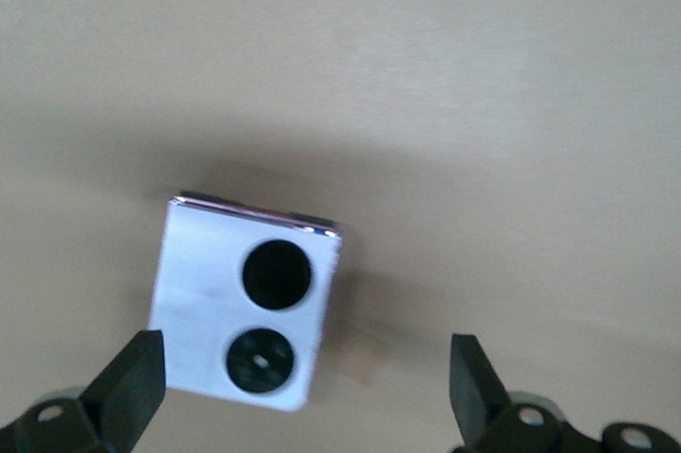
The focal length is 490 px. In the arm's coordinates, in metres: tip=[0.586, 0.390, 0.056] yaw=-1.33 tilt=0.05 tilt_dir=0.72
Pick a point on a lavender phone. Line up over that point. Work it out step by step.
Lavender phone: pixel (246, 301)
Going straight down, the gripper lands at: (317, 312)
Error right in the picture ≈ -0.028 m
Error up in the picture ≈ 0.005 m
Picture right, in the arm's axes = (cos(yaw), sin(yaw)) = (cos(-1.33), sin(-1.33)) = (0.238, -0.971)
Picture up, in the arm's axes = (-sin(yaw), cos(yaw)) = (0.971, 0.238)
Move = error right × picture right + error up × picture up = -0.028 × (0.238, -0.971) + 0.005 × (0.971, 0.238) = (-0.002, 0.028) m
Goal = tip + move = (0.586, 0.390) + (-0.002, 0.028) = (0.584, 0.418) m
Distance to move = √((-0.002)² + 0.028²) = 0.028 m
Already lined up (within 0.02 m)? 0.028 ≥ 0.02, so no
